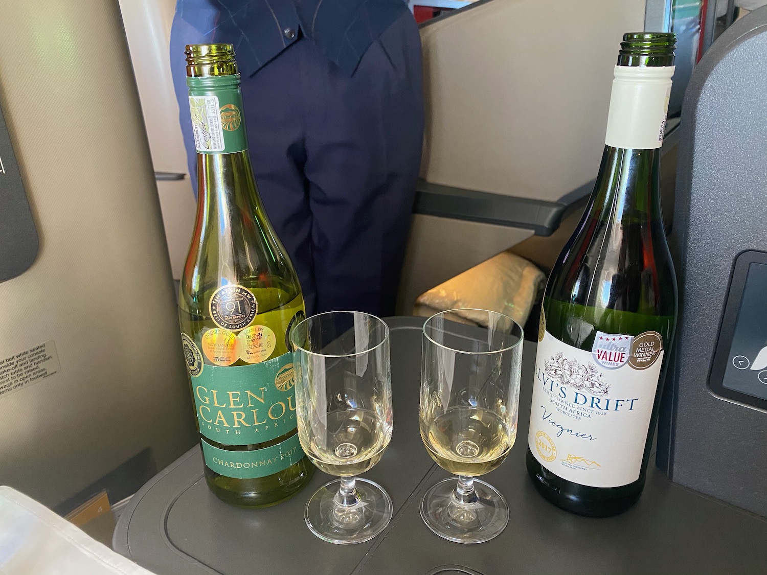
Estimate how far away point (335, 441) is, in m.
0.43
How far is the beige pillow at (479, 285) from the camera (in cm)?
99.1
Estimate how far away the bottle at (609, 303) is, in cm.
41.6
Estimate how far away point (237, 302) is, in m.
0.44
